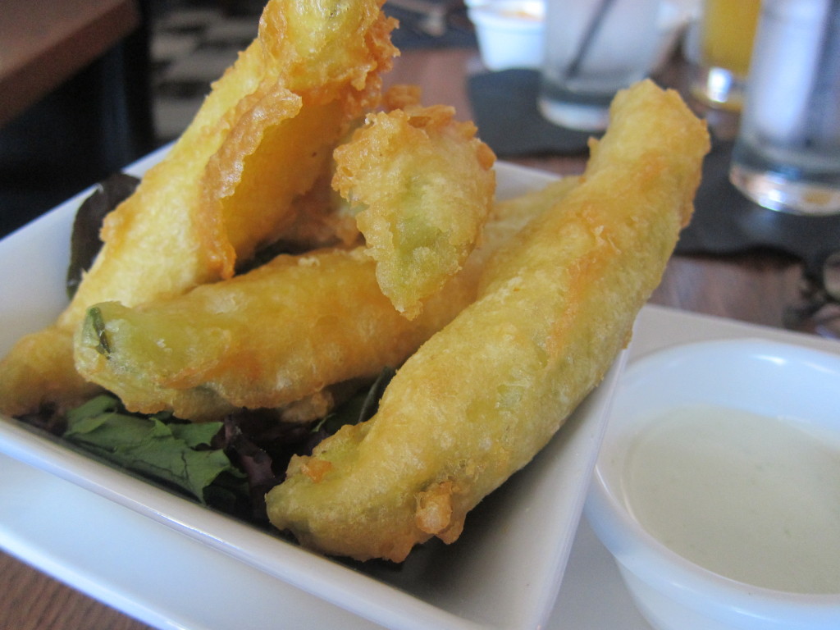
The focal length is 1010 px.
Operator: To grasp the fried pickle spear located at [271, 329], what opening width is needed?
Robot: Probably around 2.7 cm.
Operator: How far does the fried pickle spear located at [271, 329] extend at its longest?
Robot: Somewhere around 10.4 cm.
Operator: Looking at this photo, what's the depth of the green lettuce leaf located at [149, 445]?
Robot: I'd say 20.2 cm.
